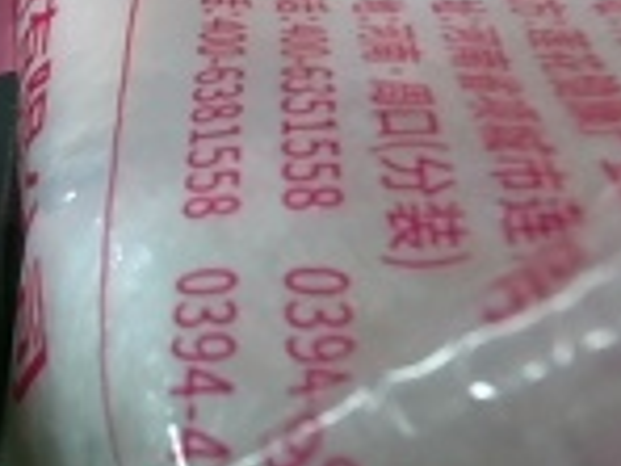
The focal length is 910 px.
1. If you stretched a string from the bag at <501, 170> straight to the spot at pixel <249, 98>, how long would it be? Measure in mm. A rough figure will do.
approximately 23 mm
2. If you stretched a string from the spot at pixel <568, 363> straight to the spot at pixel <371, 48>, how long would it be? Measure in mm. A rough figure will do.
approximately 39 mm
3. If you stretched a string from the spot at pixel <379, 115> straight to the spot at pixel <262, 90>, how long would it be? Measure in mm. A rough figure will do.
approximately 11 mm
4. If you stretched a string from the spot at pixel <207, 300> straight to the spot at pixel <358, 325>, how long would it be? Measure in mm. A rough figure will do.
approximately 12 mm
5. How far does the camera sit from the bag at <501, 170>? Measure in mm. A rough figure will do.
approximately 83 mm
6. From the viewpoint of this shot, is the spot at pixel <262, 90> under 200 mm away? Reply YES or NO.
YES
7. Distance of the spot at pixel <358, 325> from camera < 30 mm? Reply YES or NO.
NO
